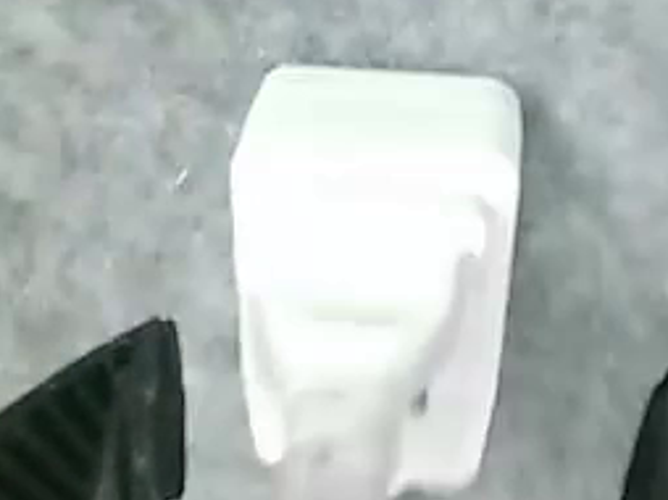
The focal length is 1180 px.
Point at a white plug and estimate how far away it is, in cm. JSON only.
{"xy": [372, 180], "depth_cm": 12.3}
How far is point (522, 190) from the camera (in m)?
0.143
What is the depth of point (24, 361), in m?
0.174
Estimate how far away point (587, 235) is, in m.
0.145
